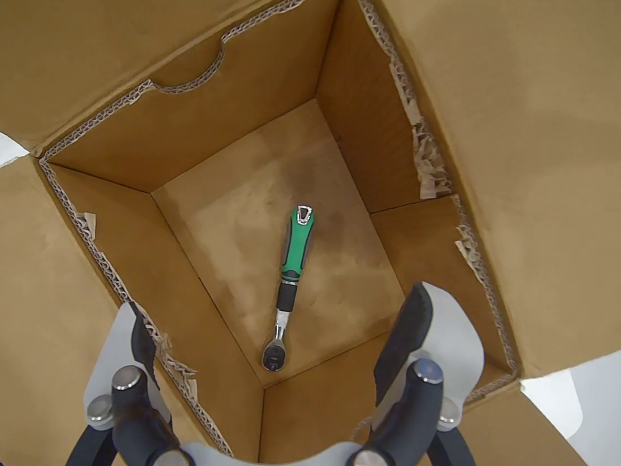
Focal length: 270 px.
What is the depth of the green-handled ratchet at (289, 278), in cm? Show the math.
Real size ~ 19.8 cm
Edge pixels: (271, 371), (304, 205)
Size in the image = sqrt((304 - 271)**2 + (371 - 205)**2) = 169 px
Distance from the camera = focal length * real size / size in the image = 270 * 19.8 / 169 = 31.6 cm
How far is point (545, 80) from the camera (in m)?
0.130
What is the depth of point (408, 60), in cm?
14.6
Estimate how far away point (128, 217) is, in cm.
24.2
